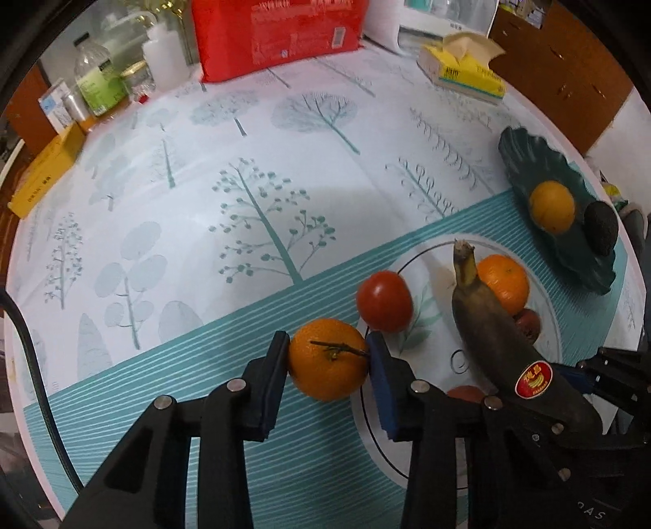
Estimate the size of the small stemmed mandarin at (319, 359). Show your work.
True size ≈ 3.5 cm
Edge pixels: (288, 359), (368, 359)
Size in pixels = 368 - 288 = 80 px
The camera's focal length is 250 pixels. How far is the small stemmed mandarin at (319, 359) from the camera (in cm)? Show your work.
Depth = focal length × true size / size in pixels = 250 × 3.5 / 80 = 10.9 cm
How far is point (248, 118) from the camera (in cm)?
22.0
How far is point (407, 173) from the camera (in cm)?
19.8
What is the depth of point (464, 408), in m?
0.06
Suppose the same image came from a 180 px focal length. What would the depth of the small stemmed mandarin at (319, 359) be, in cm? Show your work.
Depth = focal length × true size / size in pixels = 180 × 3.5 / 80 = 7.9 cm
